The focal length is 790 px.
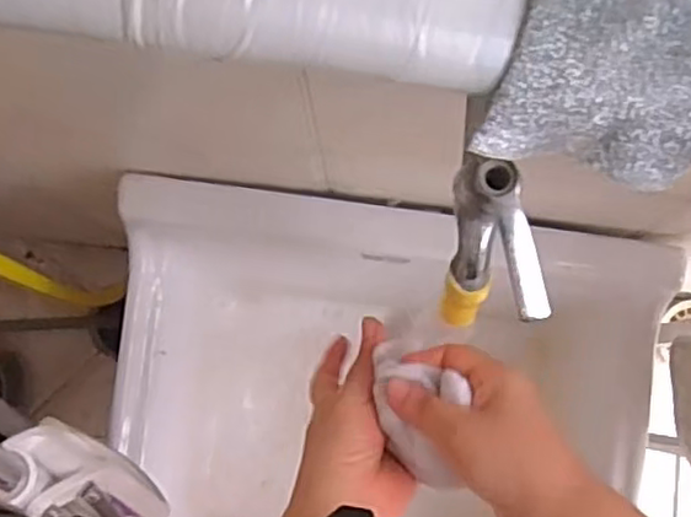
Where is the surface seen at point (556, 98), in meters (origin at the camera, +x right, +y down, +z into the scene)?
(0.075, -0.056, 0.280)

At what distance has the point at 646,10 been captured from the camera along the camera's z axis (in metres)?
0.28

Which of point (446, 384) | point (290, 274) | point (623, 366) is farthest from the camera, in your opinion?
point (290, 274)

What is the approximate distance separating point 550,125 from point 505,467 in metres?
0.18

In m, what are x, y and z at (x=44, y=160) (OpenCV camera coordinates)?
(-0.332, -0.107, 0.969)

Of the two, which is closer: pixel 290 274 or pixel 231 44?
pixel 231 44

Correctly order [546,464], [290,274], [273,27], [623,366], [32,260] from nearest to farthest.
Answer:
[273,27] < [546,464] < [623,366] < [290,274] < [32,260]

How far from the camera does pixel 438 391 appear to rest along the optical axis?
1.422 ft

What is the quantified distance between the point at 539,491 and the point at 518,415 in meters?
0.04

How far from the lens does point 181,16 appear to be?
10.15 inches

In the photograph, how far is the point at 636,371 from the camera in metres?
0.77

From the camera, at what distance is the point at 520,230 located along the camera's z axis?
1.071 feet

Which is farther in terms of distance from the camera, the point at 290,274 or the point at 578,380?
the point at 290,274

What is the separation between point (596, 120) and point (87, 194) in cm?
81.8

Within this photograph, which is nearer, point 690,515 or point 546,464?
point 546,464

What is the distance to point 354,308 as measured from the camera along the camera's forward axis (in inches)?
39.97

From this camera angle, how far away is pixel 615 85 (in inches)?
10.96

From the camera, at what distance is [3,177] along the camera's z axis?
3.153 feet

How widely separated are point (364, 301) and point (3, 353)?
56.8 centimetres

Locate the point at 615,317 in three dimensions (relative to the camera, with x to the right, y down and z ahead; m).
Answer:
(0.274, 0.059, 0.778)

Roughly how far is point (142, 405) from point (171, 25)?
60.3 centimetres

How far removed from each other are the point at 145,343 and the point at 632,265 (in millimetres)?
486

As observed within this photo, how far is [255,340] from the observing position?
1.04 m
